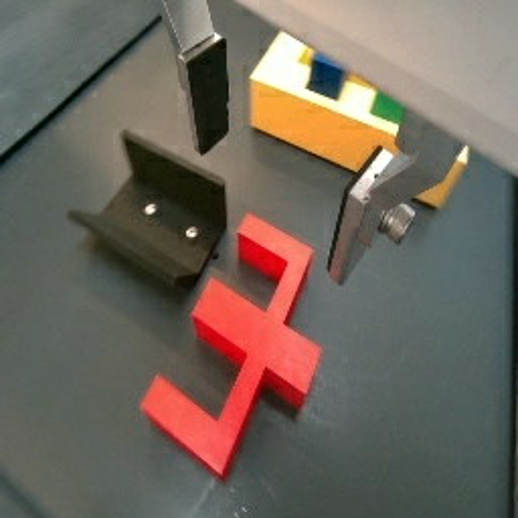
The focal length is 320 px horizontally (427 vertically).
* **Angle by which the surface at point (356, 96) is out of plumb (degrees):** 88
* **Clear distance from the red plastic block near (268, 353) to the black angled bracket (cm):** 2.0
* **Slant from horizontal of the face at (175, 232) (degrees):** 0
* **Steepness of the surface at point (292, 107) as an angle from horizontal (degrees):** 90
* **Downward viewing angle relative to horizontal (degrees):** 55
